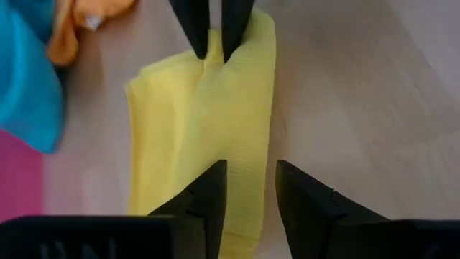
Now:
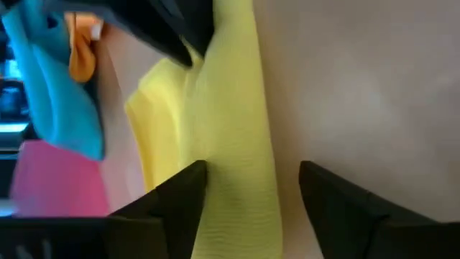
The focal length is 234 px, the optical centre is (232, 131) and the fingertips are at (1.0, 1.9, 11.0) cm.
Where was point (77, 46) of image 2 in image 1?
[63, 30]
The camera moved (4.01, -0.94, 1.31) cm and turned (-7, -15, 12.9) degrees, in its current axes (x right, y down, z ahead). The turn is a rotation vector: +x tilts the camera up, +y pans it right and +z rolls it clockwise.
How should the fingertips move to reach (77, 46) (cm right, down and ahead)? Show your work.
Match in image 1: (63, 30)
Lens distortion: small
Corrected for the turn = (63, 30) rotated by (7, 15, -12.9) degrees = (119, 43)
Parallax in x = 119 - 77 = 42 px
Pixels from centre = 119 - 232 = -113 px
Depth = (focal length × move right - pixels from centre × move ahead) / parallax = (234 × 4.01 - (-113) × 1.31) / 42 = (938.34 - (-148.03)) / 42 = 1086.37 / 42 = 25.9 cm
Right of the camera ≈ -17.3 cm
Down from the camera ≈ -9.6 cm
Offset = (right, down, depth) - fingertips = (-17.3, -9.6, 25.9) - (1.0, 1.9, 11.0) = (-18.3, -11.5, 14.9) cm
Would closing now pinch that exact spot? no
